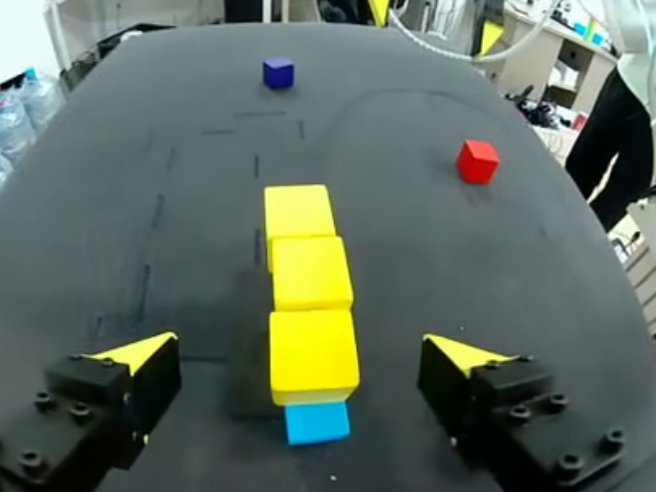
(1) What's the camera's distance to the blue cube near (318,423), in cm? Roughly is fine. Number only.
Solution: 15
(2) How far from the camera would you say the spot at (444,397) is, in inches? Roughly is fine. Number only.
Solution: 3
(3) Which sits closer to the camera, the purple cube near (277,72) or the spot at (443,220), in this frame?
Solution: spot at (443,220)
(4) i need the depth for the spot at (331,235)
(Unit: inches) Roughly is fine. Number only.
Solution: 6
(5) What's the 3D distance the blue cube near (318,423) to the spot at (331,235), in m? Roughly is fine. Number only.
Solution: 0.09
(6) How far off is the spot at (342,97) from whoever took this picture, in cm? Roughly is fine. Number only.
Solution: 40
